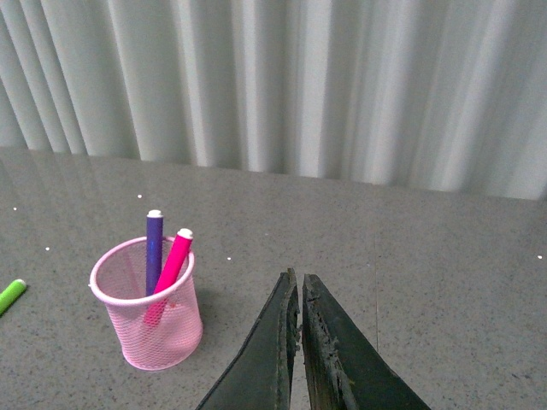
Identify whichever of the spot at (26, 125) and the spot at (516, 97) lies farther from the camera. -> spot at (26, 125)
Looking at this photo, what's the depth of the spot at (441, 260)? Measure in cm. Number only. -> 45.3
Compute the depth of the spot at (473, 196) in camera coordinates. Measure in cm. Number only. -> 61.3
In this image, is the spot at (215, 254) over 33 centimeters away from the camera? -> Yes.
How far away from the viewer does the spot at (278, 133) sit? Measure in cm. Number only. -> 66.5
